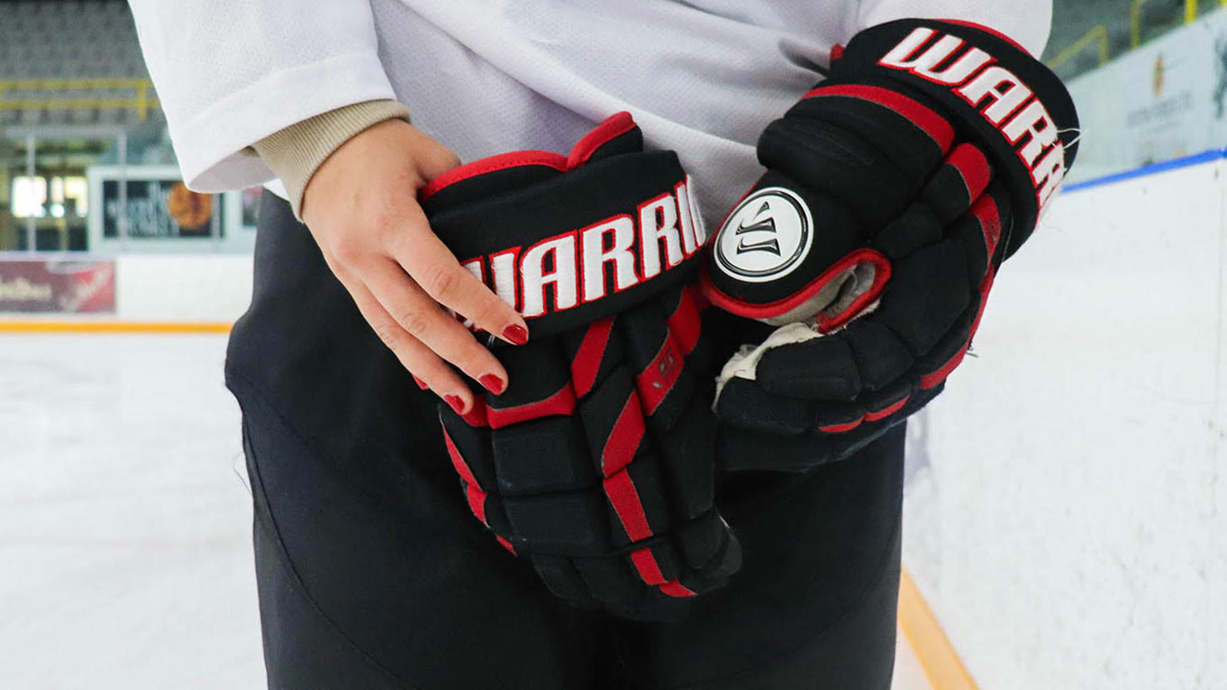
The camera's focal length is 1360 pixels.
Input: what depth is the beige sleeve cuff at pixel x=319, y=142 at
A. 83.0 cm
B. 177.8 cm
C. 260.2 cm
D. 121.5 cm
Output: A
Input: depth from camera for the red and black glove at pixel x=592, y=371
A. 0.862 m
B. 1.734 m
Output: A
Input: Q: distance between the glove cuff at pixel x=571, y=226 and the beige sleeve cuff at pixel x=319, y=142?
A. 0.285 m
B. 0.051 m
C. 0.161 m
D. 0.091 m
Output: C
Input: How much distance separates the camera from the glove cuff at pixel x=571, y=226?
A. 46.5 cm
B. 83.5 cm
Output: B
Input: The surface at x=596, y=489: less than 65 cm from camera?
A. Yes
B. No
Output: B
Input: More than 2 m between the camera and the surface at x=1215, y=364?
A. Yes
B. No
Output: B
